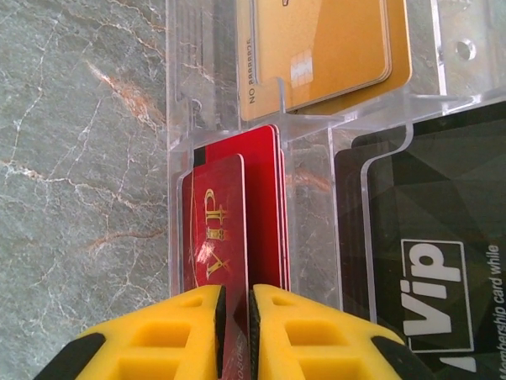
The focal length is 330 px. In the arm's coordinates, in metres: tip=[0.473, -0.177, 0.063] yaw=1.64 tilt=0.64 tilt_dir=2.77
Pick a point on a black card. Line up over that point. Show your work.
Black card: pixel (439, 255)
Where the gripper would land: (237, 301)
Error right in the image ≈ 0.044 m
Error up in the image ≈ 0.014 m
Image right, in the arm's axes = (cos(yaw), sin(yaw)) = (cos(1.64), sin(1.64)) = (-0.069, 0.998)
Image up, in the arm's axes = (-sin(yaw), cos(yaw)) = (-0.998, -0.069)
Move = error right × image right + error up × image up = 0.044 × (-0.069, 0.998) + 0.014 × (-0.998, -0.069) = (-0.017, 0.043) m
Goal = tip + move = (0.473, -0.177) + (-0.017, 0.043) = (0.456, -0.134) m
Length of the move = √((-0.017)² + 0.043²) = 0.046 m
Already lined up (within 0.02 m)? 0.046 ≥ 0.02, so no
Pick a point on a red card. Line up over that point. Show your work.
Red card: pixel (218, 229)
Where the gripper would land: (237, 301)
Error right in the image ≈ -0.004 m
Error up in the image ≈ 0.020 m
Image right, in the arm's axes = (cos(yaw), sin(yaw)) = (cos(1.64), sin(1.64)) = (-0.069, 0.998)
Image up, in the arm's axes = (-sin(yaw), cos(yaw)) = (-0.998, -0.069)
Move = error right × image right + error up × image up = -0.004 × (-0.069, 0.998) + 0.020 × (-0.998, -0.069) = (-0.020, -0.005) m
Goal = tip + move = (0.473, -0.177) + (-0.020, -0.005) = (0.453, -0.182) m
Length of the move = √((-0.020)² + (-0.005)²) = 0.021 m
Already lined up (within 0.02 m)? 0.021 ≥ 0.02, so no
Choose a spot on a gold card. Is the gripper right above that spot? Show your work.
Gold card: pixel (321, 44)
Where the gripper would land: (237, 301)
Error right in the image ≈ 0.024 m
Error up in the image ≈ 0.076 m
Image right, in the arm's axes = (cos(yaw), sin(yaw)) = (cos(1.64), sin(1.64)) = (-0.069, 0.998)
Image up, in the arm's axes = (-sin(yaw), cos(yaw)) = (-0.998, -0.069)
Move = error right × image right + error up × image up = 0.024 × (-0.069, 0.998) + 0.076 × (-0.998, -0.069) = (-0.078, 0.019) m
Goal = tip + move = (0.473, -0.177) + (-0.078, 0.019) = (0.395, -0.158) m
Length of the move = √((-0.078)² + 0.019²) = 0.080 m
Lined up (within 0.02 m)? 0.080 ≥ 0.02, so no
